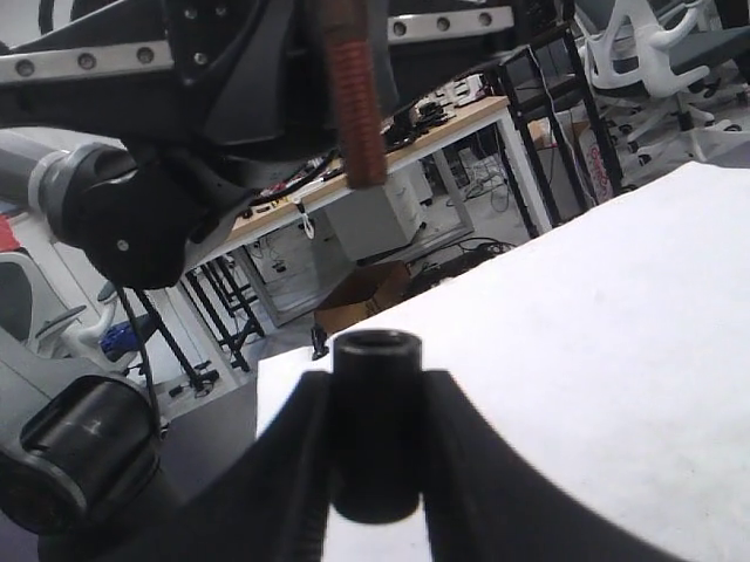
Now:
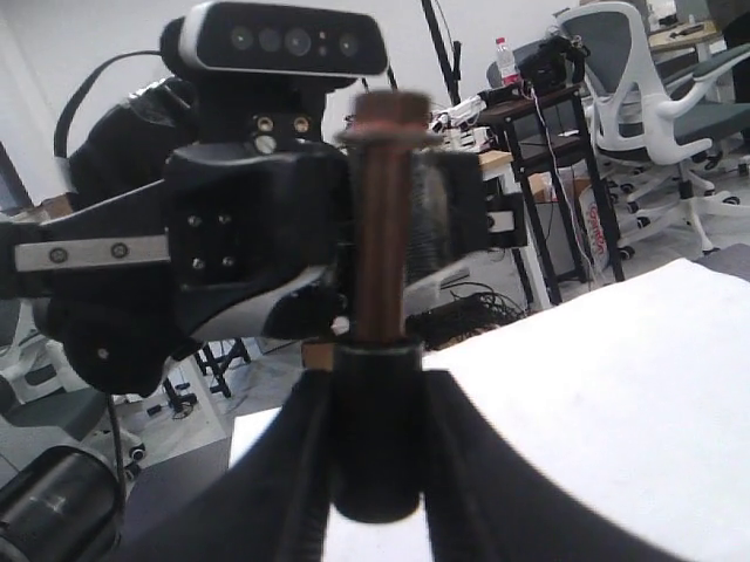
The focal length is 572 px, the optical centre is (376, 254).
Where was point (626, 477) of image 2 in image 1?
[656, 356]
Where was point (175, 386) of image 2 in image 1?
[194, 367]
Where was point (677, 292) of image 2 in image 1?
[691, 191]
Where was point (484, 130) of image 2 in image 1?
[478, 77]
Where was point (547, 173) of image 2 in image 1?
[545, 119]
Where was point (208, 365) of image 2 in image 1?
[224, 343]
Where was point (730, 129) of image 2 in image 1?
[723, 55]
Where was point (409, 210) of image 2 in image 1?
moved
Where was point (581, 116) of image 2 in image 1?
[576, 57]
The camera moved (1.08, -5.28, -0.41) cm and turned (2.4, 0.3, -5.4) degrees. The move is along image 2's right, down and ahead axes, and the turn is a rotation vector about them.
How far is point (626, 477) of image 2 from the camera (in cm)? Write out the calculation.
Same point in image 1: (656, 356)
Lens distortion: small
With the camera's turn undone = (656, 356) rotated by (-2.4, -0.3, 5.4) degrees = (643, 407)
Disparity in y = 407 - 477 = -70 px
Pixels from centre = 407 - 254 = 153 px
Depth = (focal length × move down - pixels from centre × move ahead) / disparity = (572 × (-5.28) - 153 × (-0.41)) / (-70) = (-3020.16 - (-62.73)) / (-70) = -2957.43 / (-70) = 42.2 cm
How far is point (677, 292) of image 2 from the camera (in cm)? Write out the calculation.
Same point in image 1: (691, 191)
Lens distortion: small
With the camera's turn undone = (691, 191) rotated by (-2.4, -0.3, 5.4) degrees = (690, 245)
Disparity in y = 245 - 292 = -47 px
Pixels from centre = 245 - 254 = -9 px
Depth = (focal length × move down - pixels from centre × move ahead) / disparity = (572 × (-5.28) - (-9) × (-0.41)) / (-47) = (-3020.16 - 3.69) / (-47) = -3023.85 / (-47) = 64.3 cm
